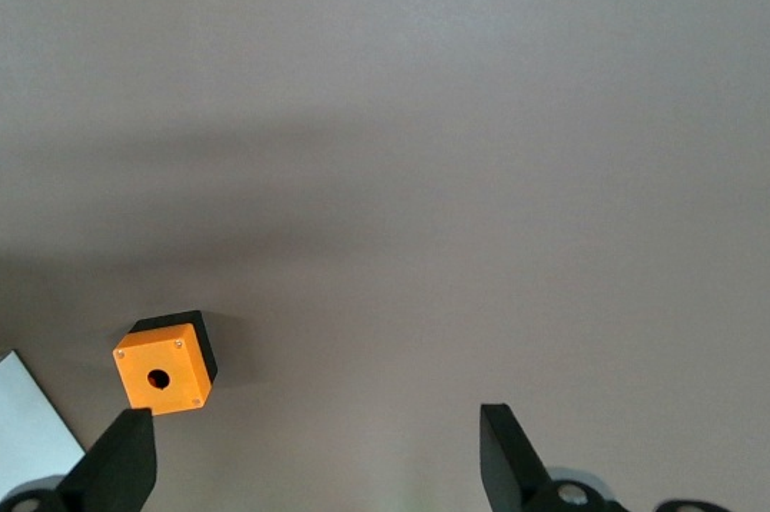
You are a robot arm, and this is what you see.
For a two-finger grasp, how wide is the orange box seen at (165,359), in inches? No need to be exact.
That'd be about 4 inches.

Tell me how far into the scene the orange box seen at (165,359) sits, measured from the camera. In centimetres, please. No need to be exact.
I'd estimate 53 centimetres.

